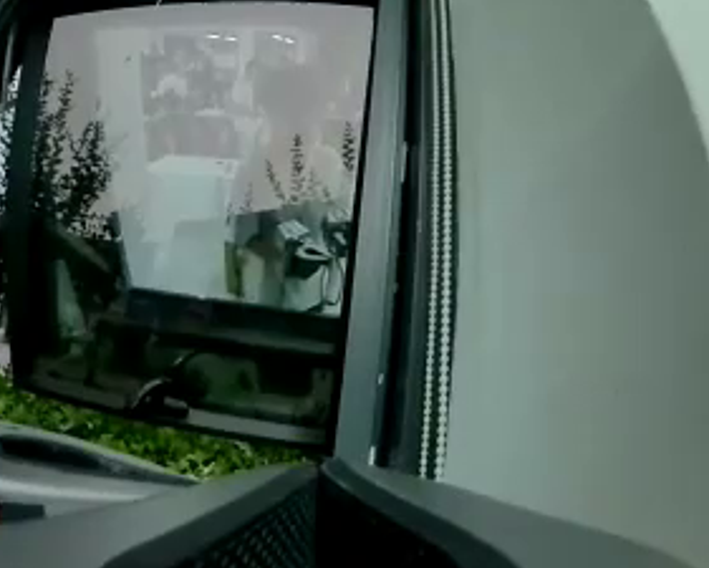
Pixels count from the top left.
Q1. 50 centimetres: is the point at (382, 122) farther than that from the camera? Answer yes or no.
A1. No.

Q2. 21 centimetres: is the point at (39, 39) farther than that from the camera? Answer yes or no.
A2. Yes.

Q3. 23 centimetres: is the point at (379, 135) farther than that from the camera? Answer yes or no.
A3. Yes.

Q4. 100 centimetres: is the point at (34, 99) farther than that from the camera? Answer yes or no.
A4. No.

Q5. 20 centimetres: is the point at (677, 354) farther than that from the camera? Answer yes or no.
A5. No.

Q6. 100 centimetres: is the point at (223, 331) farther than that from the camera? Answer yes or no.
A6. No.

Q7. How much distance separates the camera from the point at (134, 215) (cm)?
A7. About 56.9 centimetres.

